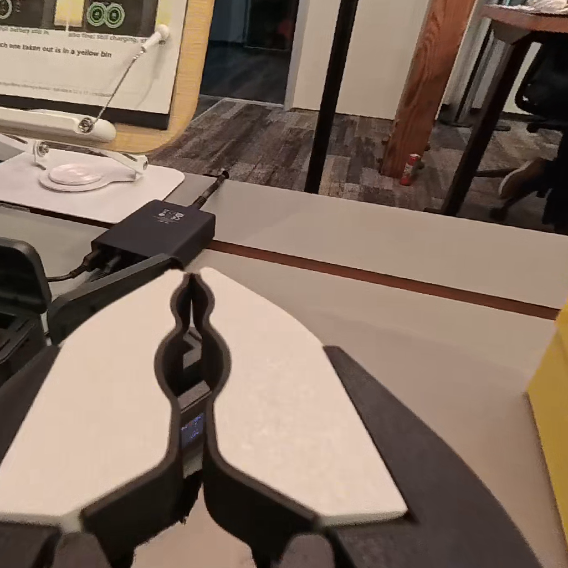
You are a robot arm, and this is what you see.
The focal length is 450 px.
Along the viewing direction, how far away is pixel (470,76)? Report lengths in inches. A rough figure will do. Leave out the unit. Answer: 157
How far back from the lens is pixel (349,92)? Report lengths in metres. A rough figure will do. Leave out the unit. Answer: 3.81
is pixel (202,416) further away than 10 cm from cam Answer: yes
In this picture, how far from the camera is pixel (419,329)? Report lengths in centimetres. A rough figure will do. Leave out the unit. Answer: 36
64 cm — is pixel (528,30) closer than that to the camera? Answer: no
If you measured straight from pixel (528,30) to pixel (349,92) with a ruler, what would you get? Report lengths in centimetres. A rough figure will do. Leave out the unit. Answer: 249
